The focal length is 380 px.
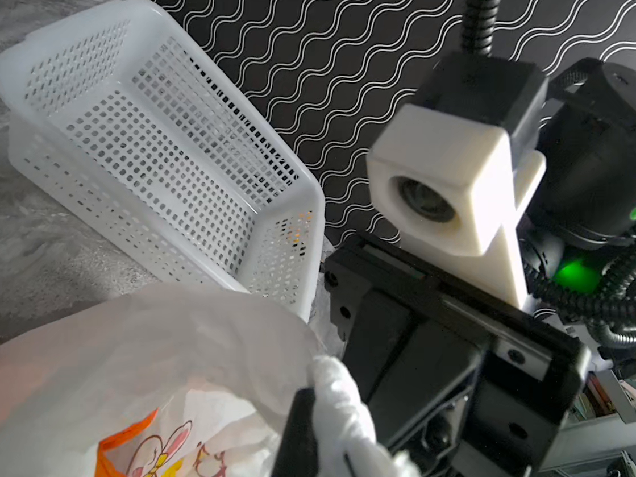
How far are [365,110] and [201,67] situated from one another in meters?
0.287

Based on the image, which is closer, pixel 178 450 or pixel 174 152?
pixel 178 450

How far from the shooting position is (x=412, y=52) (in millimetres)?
585

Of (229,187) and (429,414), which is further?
(229,187)

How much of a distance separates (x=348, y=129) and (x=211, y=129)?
0.835ft

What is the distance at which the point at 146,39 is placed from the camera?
453mm

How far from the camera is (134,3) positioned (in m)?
0.413

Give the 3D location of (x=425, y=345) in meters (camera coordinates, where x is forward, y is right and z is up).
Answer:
(0.155, 0.043, -0.039)

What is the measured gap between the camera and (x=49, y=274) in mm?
342

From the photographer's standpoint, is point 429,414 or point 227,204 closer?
point 429,414

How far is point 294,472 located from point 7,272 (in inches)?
13.71

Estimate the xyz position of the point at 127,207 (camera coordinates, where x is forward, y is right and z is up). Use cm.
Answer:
(31.1, -15.4, 2.5)

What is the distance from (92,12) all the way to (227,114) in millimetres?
195

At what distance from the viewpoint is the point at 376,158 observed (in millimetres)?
110

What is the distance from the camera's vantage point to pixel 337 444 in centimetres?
7.8

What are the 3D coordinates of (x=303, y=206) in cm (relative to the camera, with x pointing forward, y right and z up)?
(57.5, -2.2, 4.9)

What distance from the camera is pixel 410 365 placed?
6.08 inches

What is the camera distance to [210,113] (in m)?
0.520

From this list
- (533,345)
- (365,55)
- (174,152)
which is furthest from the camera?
(365,55)

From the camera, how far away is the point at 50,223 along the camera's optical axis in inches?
14.05

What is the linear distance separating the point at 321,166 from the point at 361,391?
1.943 feet

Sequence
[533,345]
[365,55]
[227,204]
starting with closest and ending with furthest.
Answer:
[533,345], [227,204], [365,55]

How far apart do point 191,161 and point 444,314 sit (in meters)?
0.464
